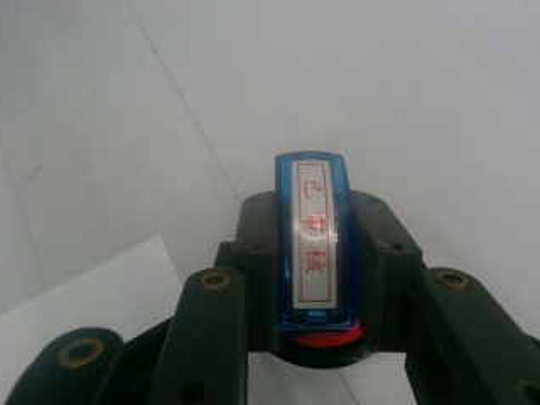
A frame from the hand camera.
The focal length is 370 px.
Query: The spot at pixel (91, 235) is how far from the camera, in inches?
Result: The photo places the spot at pixel (91, 235) at a depth of 6.6 inches.
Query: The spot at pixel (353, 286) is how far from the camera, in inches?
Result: Along the camera's viewing axis, the spot at pixel (353, 286) is 3.5 inches out.
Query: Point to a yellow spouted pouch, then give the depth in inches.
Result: I can't spot any yellow spouted pouch.
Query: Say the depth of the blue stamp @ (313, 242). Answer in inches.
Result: The camera is separated from the blue stamp @ (313, 242) by 3.6 inches.
